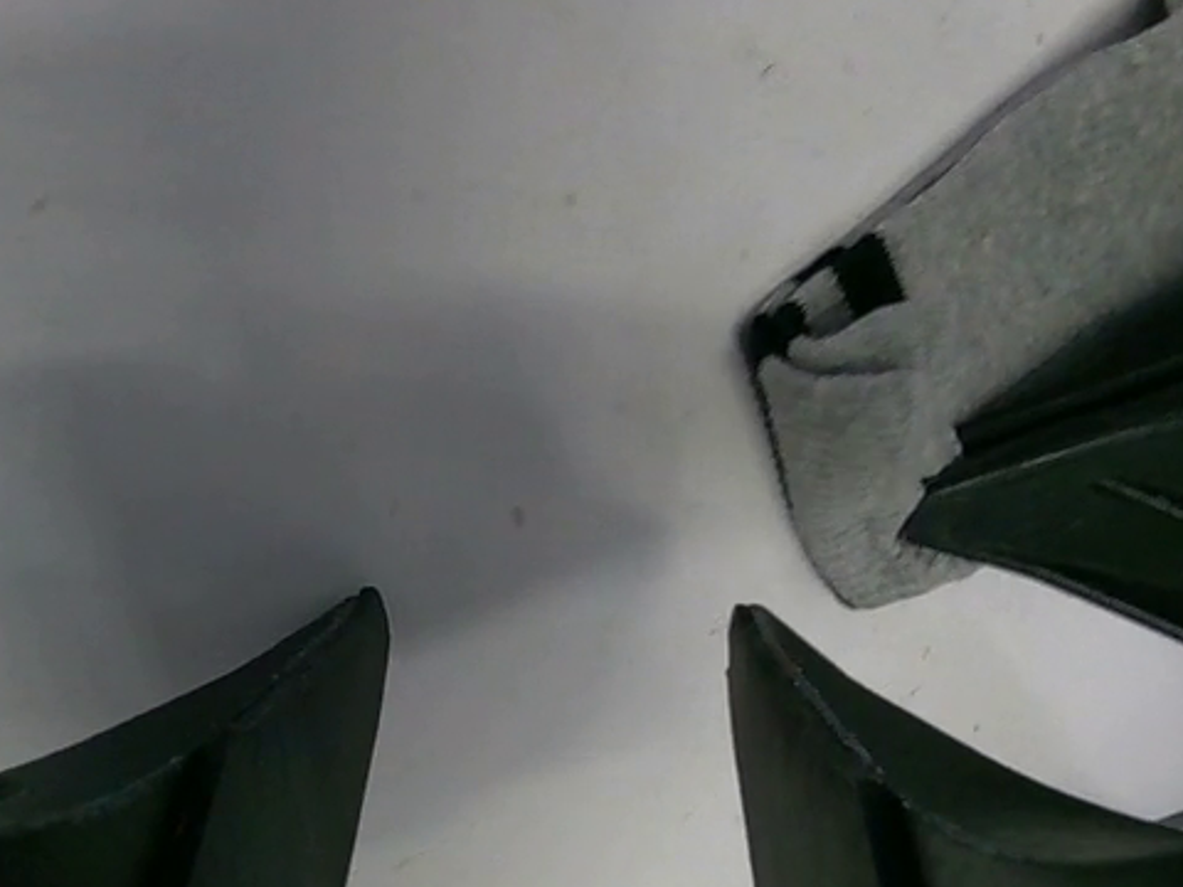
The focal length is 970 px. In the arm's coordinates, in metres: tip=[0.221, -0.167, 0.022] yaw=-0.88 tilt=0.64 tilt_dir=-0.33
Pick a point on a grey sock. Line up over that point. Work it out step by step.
Grey sock: at (1130, 181)
Spot straight below the gripper: (502, 564)
Gap right in the picture ≈ 0.139 m
Gap up in the picture ≈ 0.049 m
Picture right, in the arm's axes = (cos(yaw), sin(yaw)) = (cos(-0.88), sin(-0.88)) = (0.637, -0.771)
Picture up, in the arm's axes = (-sin(yaw), cos(yaw)) = (0.771, 0.637)
Move = gap right × picture right + gap up × picture up = 0.139 × (0.637, -0.771) + 0.049 × (0.771, 0.637) = (0.126, -0.076) m
Target = tip + move = (0.221, -0.167) + (0.126, -0.076) = (0.347, -0.243) m
Distance to move = √(0.126² + (-0.076)²) = 0.147 m
Lined up already (within 0.02 m)? 0.147 ≥ 0.02, so no
